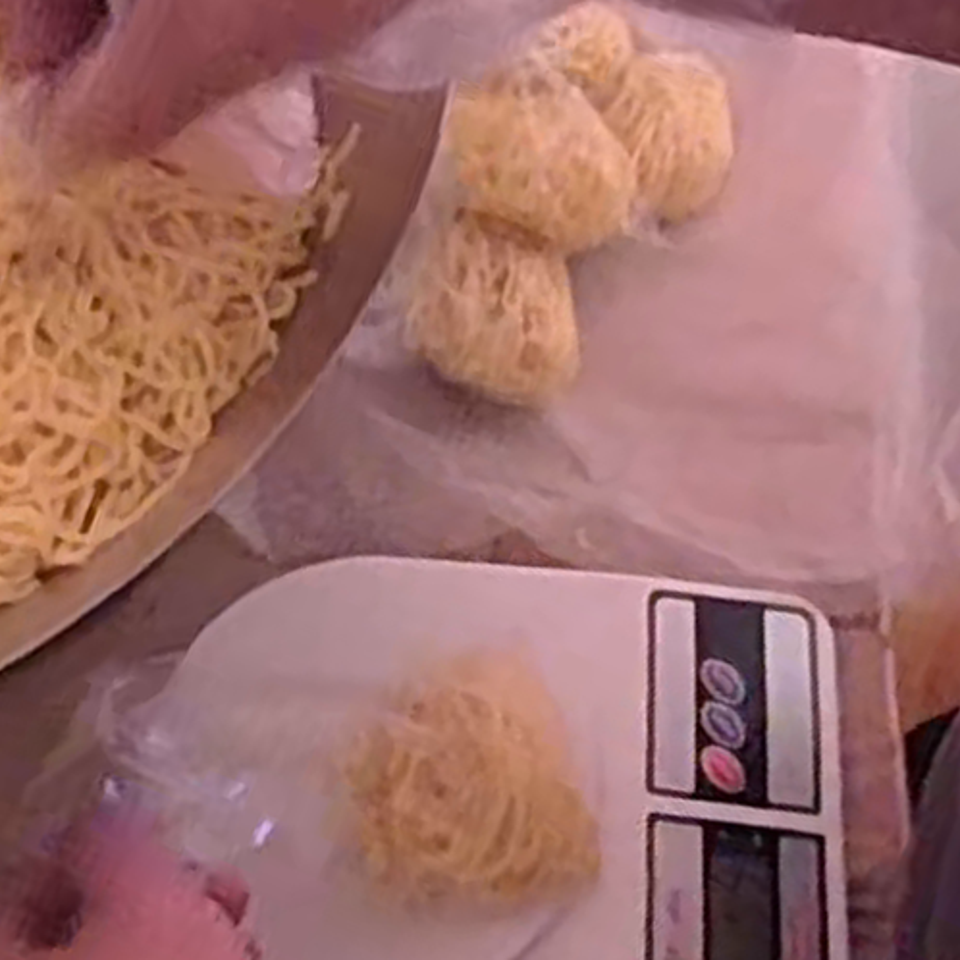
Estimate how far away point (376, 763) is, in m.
0.374
